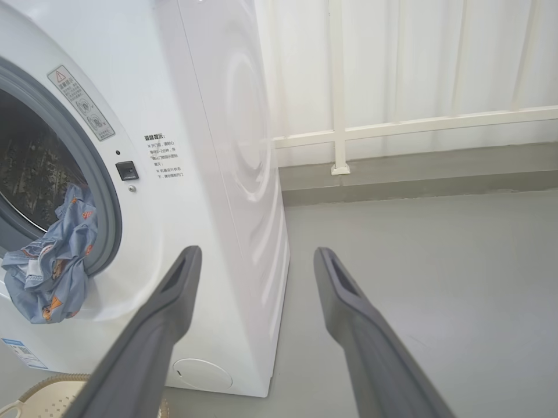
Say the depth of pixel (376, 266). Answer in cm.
76.8 cm

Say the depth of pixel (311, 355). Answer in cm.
56.1 cm

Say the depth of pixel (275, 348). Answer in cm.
55.8 cm

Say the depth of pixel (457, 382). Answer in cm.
48.3 cm

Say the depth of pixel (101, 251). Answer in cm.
37.3 cm

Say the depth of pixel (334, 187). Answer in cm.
108.0 cm

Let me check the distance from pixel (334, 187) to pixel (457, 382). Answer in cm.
70.7 cm

